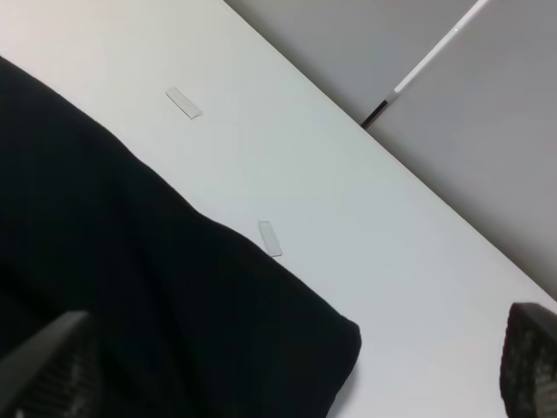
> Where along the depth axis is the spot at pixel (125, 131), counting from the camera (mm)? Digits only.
429
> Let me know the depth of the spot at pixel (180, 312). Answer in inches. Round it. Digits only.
14
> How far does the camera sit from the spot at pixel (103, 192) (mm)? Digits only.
366
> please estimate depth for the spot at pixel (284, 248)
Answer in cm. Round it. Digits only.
44
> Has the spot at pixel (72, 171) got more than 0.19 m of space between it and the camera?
yes
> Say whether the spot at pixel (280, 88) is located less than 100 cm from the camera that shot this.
yes
